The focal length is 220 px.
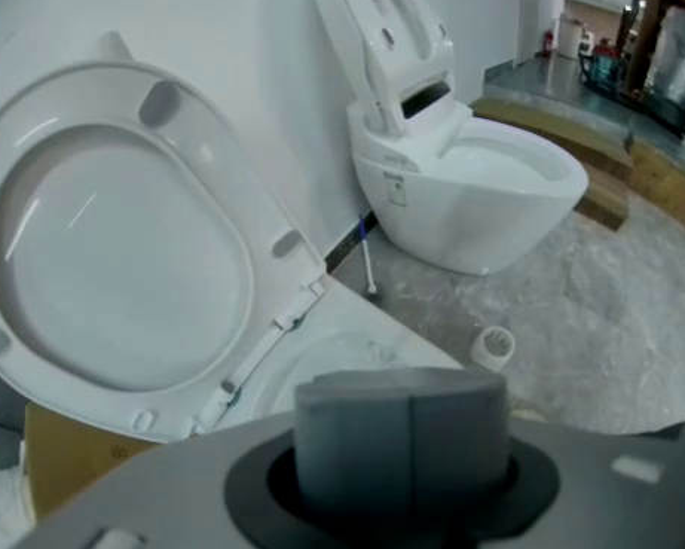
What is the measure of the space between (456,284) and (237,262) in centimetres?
69.3

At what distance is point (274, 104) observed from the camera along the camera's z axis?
1.578 ft

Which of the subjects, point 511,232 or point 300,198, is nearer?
point 511,232

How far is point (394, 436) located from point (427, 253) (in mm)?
753

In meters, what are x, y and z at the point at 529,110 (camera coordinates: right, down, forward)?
(1.110, -1.085, 0.946)

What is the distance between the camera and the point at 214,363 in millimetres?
274

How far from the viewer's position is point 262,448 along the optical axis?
0.07 m

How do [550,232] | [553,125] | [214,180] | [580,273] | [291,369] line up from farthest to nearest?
[553,125]
[550,232]
[580,273]
[291,369]
[214,180]

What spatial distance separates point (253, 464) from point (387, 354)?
0.913 feet

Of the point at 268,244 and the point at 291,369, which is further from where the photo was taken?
the point at 291,369

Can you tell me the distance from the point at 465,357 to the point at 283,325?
0.55m

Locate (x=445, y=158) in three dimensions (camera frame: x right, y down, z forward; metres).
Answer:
(0.316, -0.383, 0.636)

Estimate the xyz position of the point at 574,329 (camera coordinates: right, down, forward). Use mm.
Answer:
(756, 170, 485)

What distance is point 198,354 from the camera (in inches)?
10.54

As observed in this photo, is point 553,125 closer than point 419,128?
No

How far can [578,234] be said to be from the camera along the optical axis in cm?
64.7

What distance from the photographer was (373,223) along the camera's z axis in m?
0.95

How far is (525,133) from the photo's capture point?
0.49m

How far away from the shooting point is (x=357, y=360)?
1.288 ft

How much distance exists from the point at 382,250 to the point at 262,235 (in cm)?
68.3

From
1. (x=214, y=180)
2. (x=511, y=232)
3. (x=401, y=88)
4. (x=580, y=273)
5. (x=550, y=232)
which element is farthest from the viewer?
(x=550, y=232)

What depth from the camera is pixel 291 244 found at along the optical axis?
288 millimetres

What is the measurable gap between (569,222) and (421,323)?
86.0cm
